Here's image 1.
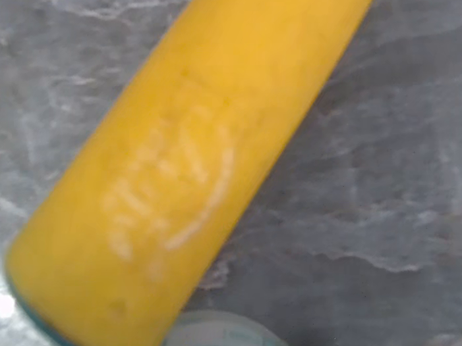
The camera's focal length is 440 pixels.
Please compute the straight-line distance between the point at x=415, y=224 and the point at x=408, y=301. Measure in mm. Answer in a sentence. distance from the point at x=415, y=224 to the point at x=408, y=301 is roughly 16 millimetres
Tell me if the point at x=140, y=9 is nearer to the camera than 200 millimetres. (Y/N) Y
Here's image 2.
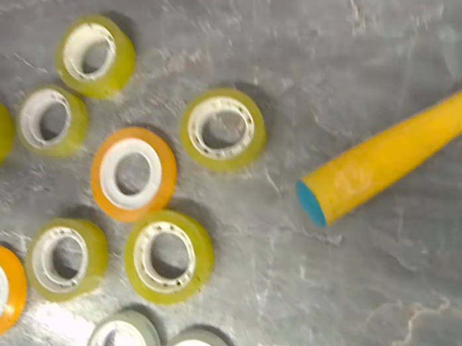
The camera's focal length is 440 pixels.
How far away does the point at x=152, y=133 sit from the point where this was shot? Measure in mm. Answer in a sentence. Along the camera's viewing axis, the point at x=152, y=133 is 276 millimetres out.
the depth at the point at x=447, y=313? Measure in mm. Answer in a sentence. The camera is separated from the point at x=447, y=313 by 240 millimetres.
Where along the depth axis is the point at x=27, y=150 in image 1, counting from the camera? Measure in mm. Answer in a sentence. The distance between the lens and the point at x=27, y=150 in image 1 is 93 millimetres.
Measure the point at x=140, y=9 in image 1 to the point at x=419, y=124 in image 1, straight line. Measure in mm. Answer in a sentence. Going straight from the point at x=140, y=9 in image 1 to the point at x=419, y=124 in image 1 covers 61 millimetres.
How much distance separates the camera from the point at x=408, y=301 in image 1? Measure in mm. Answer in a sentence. The camera is separated from the point at x=408, y=301 in image 1 by 101 millimetres.
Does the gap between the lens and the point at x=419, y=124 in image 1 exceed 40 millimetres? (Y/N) Y
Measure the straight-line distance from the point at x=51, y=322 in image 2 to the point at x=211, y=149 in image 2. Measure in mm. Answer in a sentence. The Euclidean distance from the point at x=51, y=322 in image 2 to the point at x=211, y=149 in image 2 measures 140 millimetres.
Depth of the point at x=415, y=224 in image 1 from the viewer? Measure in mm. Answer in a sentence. Relative to the camera, the point at x=415, y=224 in image 1 sits at a depth of 97 millimetres.
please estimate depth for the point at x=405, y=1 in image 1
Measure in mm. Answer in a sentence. The point at x=405, y=1 in image 1 sits 87 millimetres from the camera.
